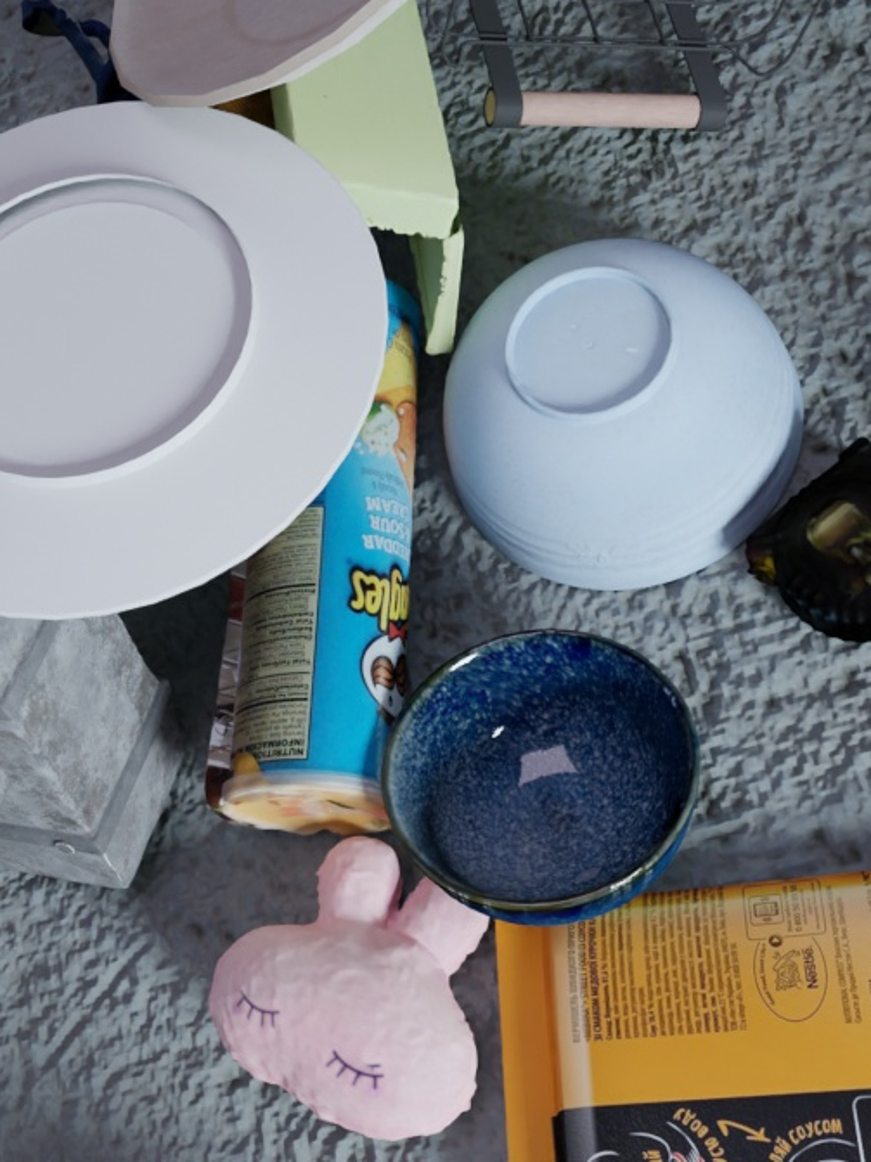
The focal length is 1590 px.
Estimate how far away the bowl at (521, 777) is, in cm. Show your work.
Opposite edges: (380, 777), (701, 777)
Physical span across the line of sight ~ 11.8 cm
Span in pixels = 701 - 380 = 321 px
Depth = focal length * physical span / span in pixels = 1590 * 11.8 / 321 = 58.4 cm
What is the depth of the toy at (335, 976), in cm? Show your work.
Opposite edges: (238, 939), (470, 1108)
Physical span across the line of sight ~ 10.7 cm
Span in pixels = sqrt((470 - 238)**2 + (1108 - 939)**2) = 287 px
Depth = focal length * physical span / span in pixels = 1590 * 10.7 / 287 = 59.3 cm
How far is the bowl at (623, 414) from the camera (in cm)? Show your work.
Opposite edges: (443, 414), (802, 414)
Physical span across the line of sight ~ 14.4 cm
Span in pixels = 802 - 443 = 359 px
Depth = focal length * physical span / span in pixels = 1590 * 14.4 / 359 = 63.8 cm
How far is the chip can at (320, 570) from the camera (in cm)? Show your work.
Opposite edges: (390, 283), (316, 834)
Physical span across the line of sight ~ 22.8 cm
Span in pixels = sqrt((390 - 316)**2 + (834 - 283)**2) = 556 px
Depth = focal length * physical span / span in pixels = 1590 * 22.8 / 556 = 65.2 cm
